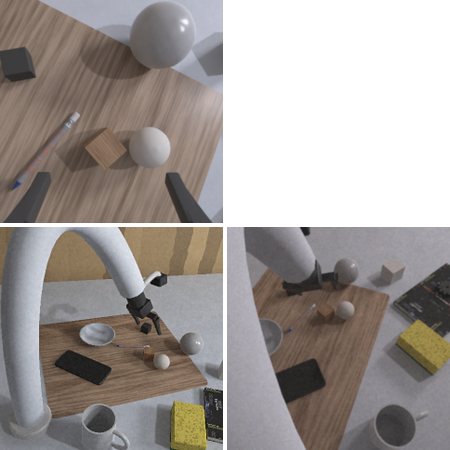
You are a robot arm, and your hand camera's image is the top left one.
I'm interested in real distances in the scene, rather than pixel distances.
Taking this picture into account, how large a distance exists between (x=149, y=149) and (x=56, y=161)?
0.100 metres

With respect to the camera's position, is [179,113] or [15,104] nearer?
[15,104]

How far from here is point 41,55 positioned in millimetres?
212

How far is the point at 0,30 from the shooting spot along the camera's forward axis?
0.675 feet

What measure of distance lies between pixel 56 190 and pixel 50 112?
0.084 metres

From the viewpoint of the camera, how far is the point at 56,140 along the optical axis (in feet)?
0.655

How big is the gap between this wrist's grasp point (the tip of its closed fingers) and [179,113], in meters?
0.155

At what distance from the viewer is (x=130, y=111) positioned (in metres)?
0.224

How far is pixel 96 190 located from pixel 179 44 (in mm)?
172

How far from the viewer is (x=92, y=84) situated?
0.718 ft

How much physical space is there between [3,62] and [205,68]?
0.772ft

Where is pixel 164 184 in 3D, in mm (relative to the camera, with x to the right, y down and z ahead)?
(62, 86, 224)

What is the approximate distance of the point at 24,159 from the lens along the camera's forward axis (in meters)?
0.199

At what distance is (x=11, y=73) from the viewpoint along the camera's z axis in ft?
0.592

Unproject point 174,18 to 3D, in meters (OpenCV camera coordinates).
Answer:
(0.056, -0.082, 0.169)

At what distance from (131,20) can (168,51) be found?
0.086 m

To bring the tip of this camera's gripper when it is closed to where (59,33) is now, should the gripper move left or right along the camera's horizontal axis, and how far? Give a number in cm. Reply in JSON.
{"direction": "left", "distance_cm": 5.8}

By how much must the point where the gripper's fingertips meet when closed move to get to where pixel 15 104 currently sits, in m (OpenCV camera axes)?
(-0.102, -0.046, 0.091)

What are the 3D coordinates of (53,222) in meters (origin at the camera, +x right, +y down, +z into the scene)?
(-0.061, 0.117, 0.199)

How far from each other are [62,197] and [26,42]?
0.576 ft

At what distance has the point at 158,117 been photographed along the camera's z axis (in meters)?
0.230

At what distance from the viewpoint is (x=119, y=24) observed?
0.233m
